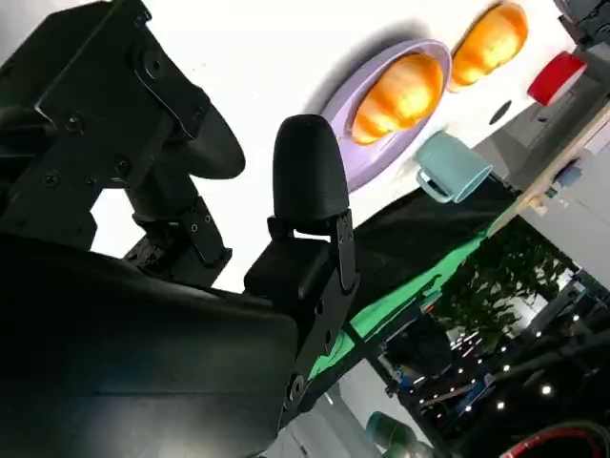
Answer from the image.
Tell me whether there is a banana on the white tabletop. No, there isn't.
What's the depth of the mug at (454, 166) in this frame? 0.561 m.
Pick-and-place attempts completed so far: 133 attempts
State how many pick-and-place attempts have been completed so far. So far, 133 attempts have been completed.
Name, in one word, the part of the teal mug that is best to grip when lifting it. Handle
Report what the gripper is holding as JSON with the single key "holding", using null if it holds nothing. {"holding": null}
